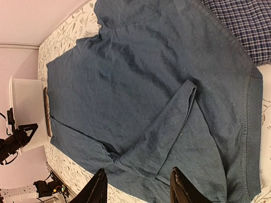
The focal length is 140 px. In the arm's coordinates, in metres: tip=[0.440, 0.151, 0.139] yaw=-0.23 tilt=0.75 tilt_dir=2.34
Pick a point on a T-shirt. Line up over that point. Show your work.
T-shirt: at (135, 80)
Going straight down, the gripper lands at: (192, 131)
Error right in the image ≈ -0.097 m
Error up in the image ≈ 0.077 m
Image right, in the arm's axes = (cos(yaw), sin(yaw)) = (cos(-0.23), sin(-0.23)) = (0.974, -0.228)
Image up, in the arm's axes = (-sin(yaw), cos(yaw)) = (0.228, 0.974)
Move = error right × image right + error up × image up = -0.097 × (0.974, -0.228) + 0.077 × (0.228, 0.974) = (-0.077, 0.097) m
New position = tip + move = (0.440, 0.151) + (-0.077, 0.097) = (0.363, 0.248) m
Length of the move = √((-0.077)² + 0.097²) = 0.124 m
Lined up before moving (within 0.02 m)? 0.124 ≥ 0.02, so no
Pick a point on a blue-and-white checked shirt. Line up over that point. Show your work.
Blue-and-white checked shirt: at (243, 25)
Going straight down, the gripper lands at: (192, 131)
Error right in the image ≈ 0.078 m
Error up in the image ≈ 0.134 m
Image right, in the arm's axes = (cos(yaw), sin(yaw)) = (cos(-0.23), sin(-0.23)) = (0.974, -0.228)
Image up, in the arm's axes = (-sin(yaw), cos(yaw)) = (0.228, 0.974)
Move = error right × image right + error up × image up = 0.078 × (0.974, -0.228) + 0.134 × (0.228, 0.974) = (0.107, 0.113) m
New position = tip + move = (0.440, 0.151) + (0.107, 0.113) = (0.547, 0.264) m
Length of the move = √(0.107² + 0.113²) = 0.156 m
Lined up before moving (within 0.02 m)? 0.156 ≥ 0.02, so no
